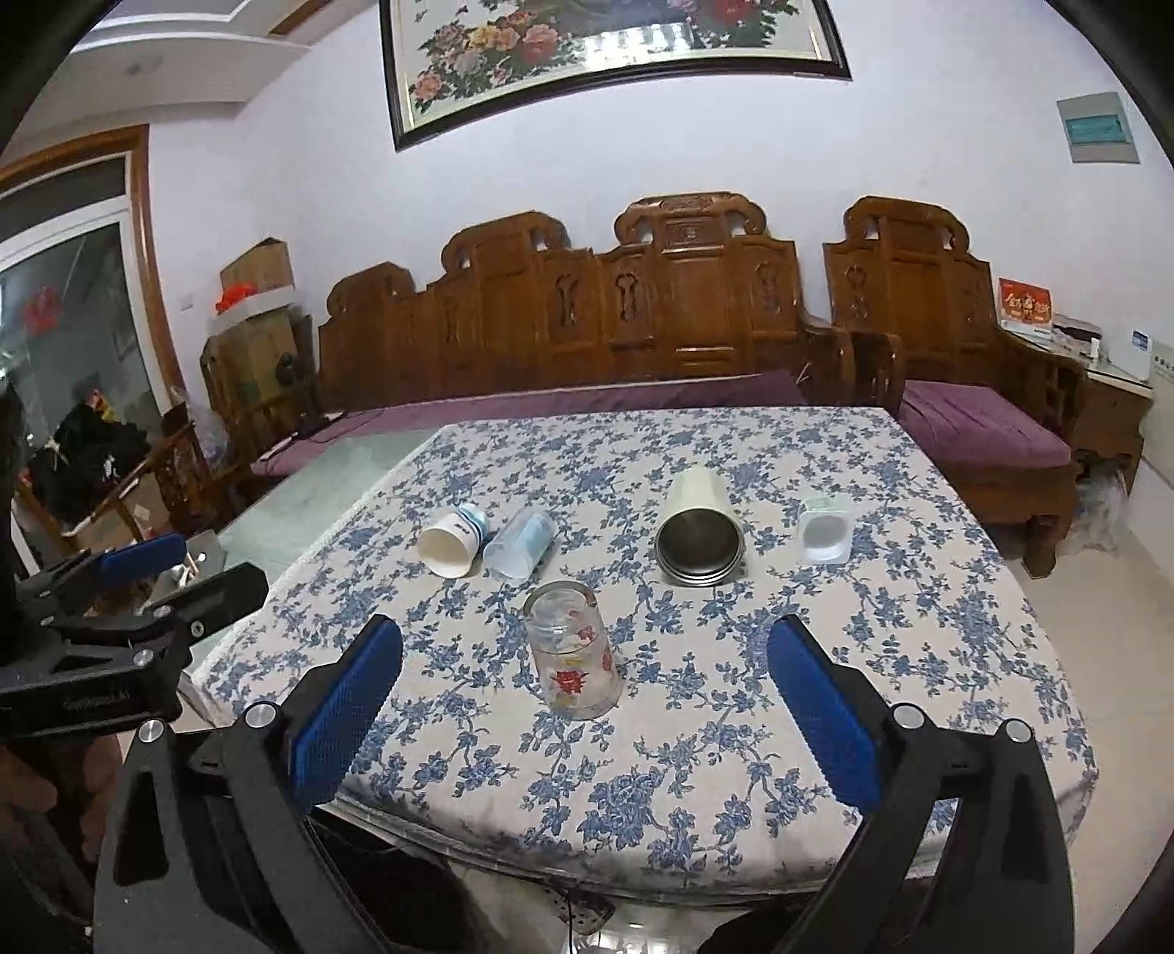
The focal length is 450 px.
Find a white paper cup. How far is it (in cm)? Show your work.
Position in the image: (450, 541)
Opposite edges: (428, 526), (478, 552)
Size in the image = sqrt((478 - 428)^2 + (552 - 526)^2) = 56 px
Physical size: about 6.7 cm
Depth = focal length * physical size / size in the image = 450 * 6.7 / 56 = 53.8 cm
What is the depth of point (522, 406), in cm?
146.5
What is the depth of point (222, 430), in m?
1.538
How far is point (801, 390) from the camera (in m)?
1.230
